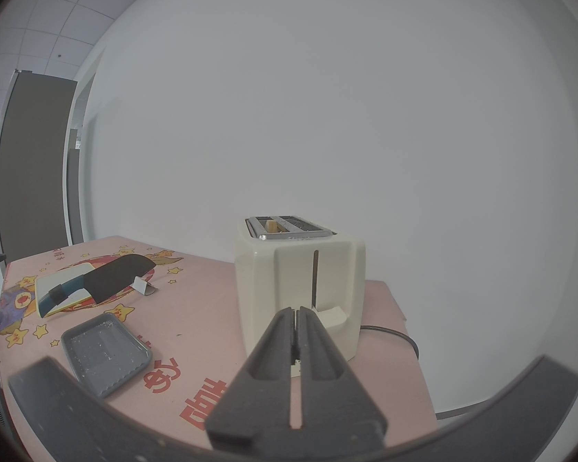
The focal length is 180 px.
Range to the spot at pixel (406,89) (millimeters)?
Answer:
I'd estimate 285 millimeters.
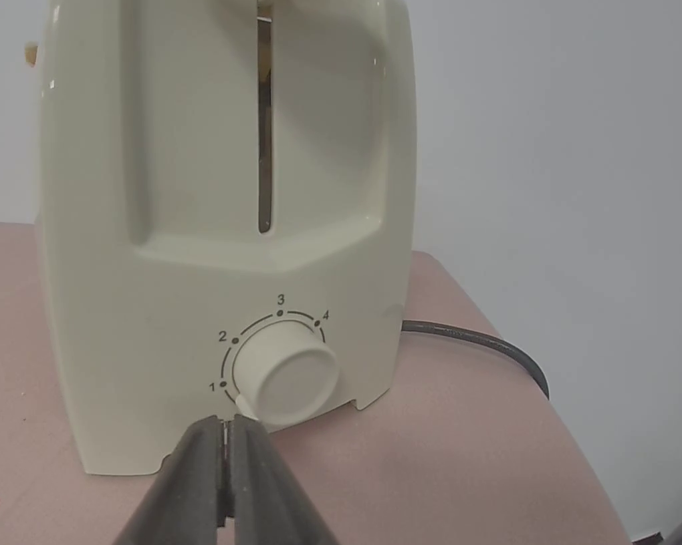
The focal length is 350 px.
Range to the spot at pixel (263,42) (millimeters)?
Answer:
I'd estimate 76 millimeters.
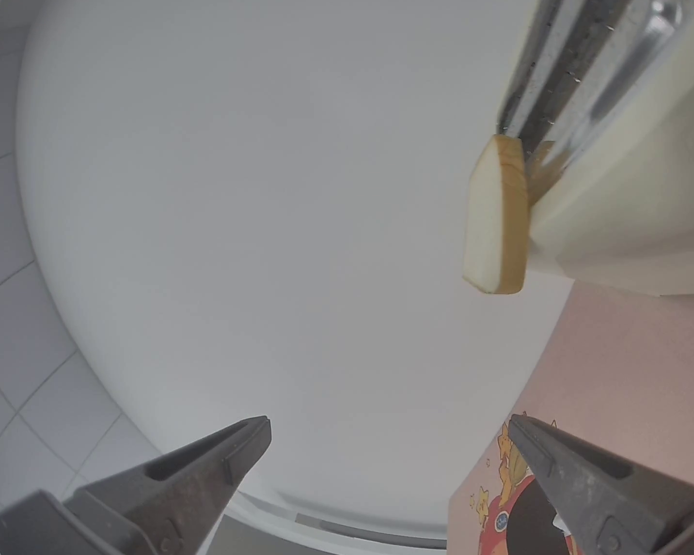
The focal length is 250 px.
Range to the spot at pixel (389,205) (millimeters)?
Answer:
I'd estimate 276 millimeters.
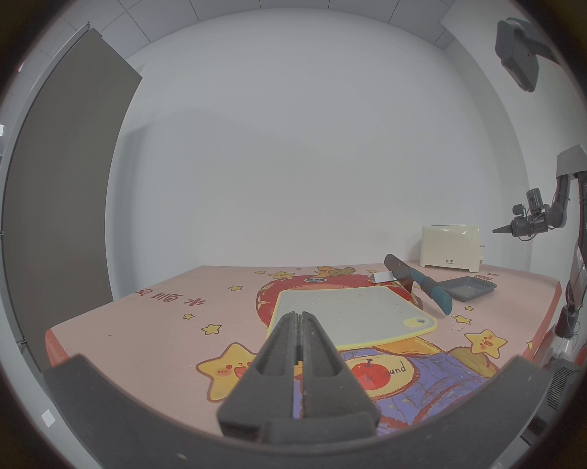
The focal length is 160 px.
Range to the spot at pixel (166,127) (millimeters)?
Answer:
I'd estimate 602 millimeters.
